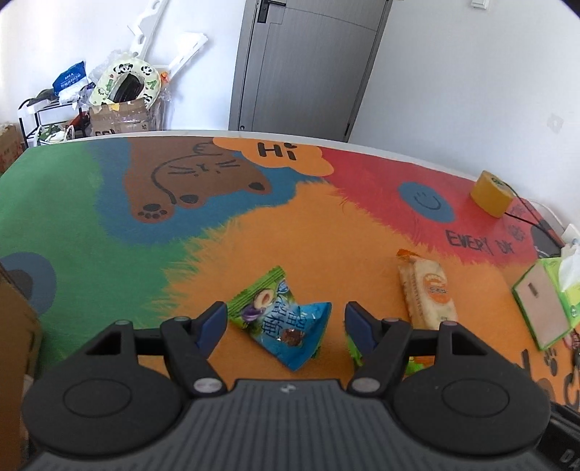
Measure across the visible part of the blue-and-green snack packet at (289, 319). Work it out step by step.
Real size ≈ 5.8 cm
Edge pixels: (249, 286), (320, 344)
Size in pixels = √((320 − 249)² + (344 − 286)²) = 92 px
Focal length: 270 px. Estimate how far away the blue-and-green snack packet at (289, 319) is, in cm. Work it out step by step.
Distance from the camera = focal length × real size ÷ size in pixels = 270 × 5.8 ÷ 92 = 17.0 cm
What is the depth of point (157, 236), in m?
0.210
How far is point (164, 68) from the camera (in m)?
1.192
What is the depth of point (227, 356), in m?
0.156
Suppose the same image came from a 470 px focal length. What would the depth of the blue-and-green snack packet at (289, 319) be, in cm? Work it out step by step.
Distance from the camera = focal length × real size ÷ size in pixels = 470 × 5.8 ÷ 92 = 29.6 cm
